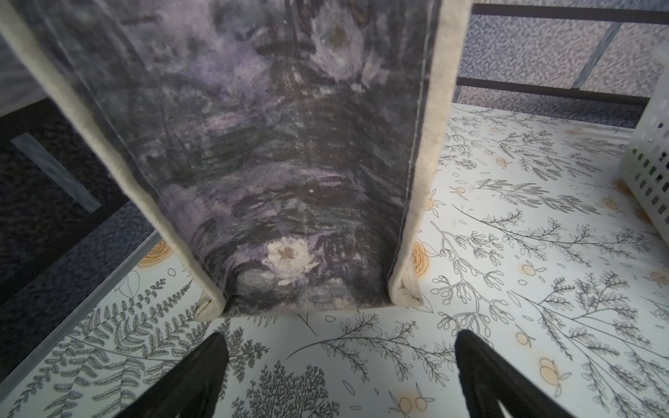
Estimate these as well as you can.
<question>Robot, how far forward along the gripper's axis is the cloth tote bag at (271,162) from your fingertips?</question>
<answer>About 6.5cm</answer>
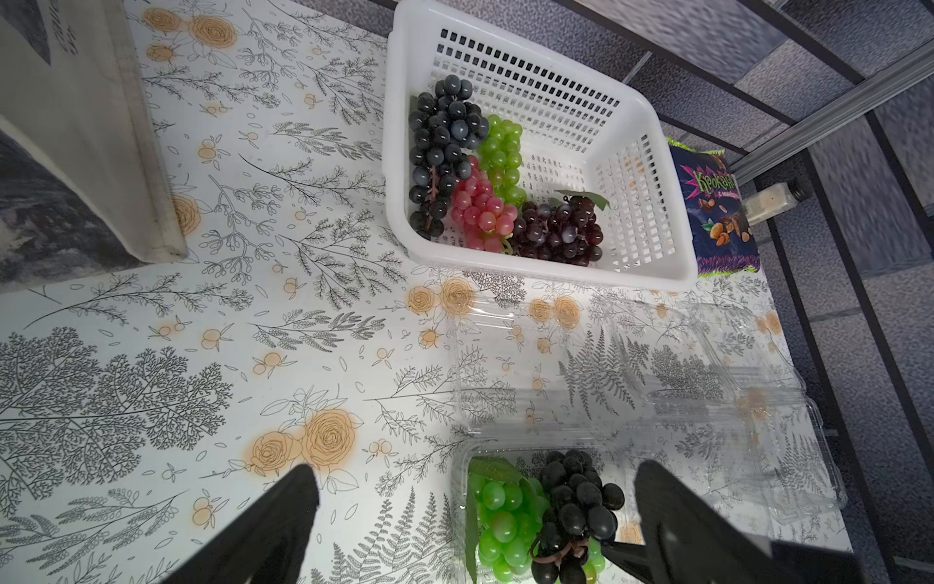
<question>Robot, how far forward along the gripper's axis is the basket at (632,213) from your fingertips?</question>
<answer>About 37.0cm</answer>
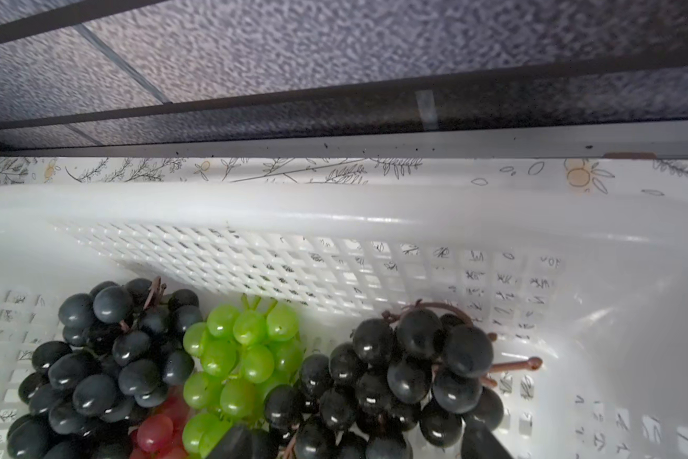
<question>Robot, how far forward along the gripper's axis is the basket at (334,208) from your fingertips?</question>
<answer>About 5.1cm</answer>
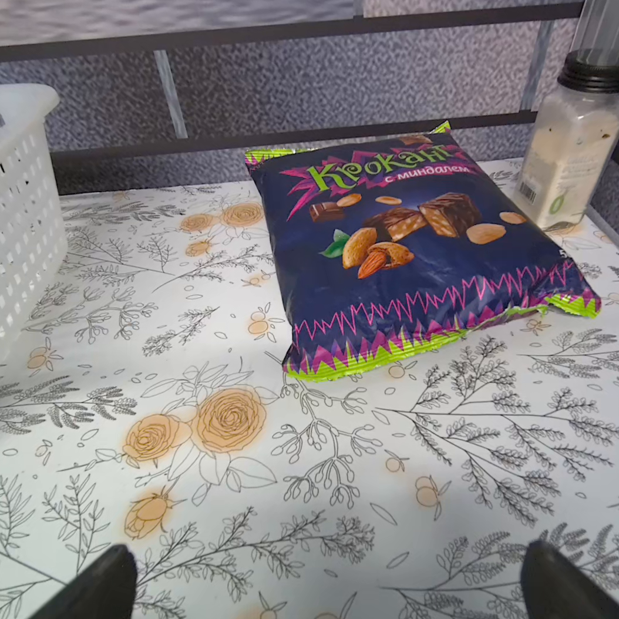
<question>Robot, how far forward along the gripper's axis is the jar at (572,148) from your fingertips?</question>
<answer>About 24.3cm</answer>
